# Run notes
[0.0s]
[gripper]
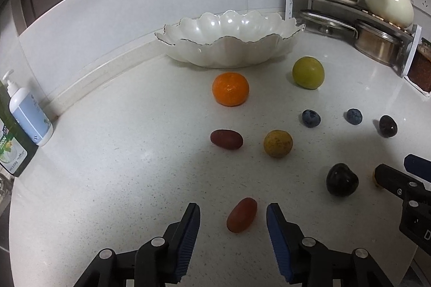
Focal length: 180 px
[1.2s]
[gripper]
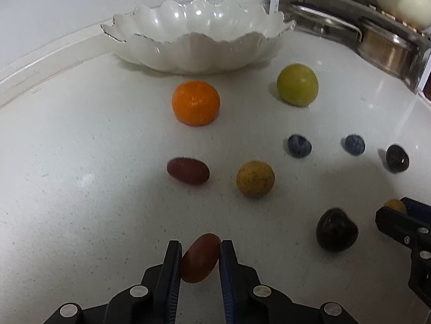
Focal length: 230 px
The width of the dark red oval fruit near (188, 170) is 1.9cm.
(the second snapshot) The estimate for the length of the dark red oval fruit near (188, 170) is 3.3cm.
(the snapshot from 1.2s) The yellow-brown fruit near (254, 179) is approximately 2.7cm in width.
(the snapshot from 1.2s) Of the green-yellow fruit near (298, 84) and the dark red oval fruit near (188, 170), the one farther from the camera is the green-yellow fruit.
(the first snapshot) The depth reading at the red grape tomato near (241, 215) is 13.0cm.
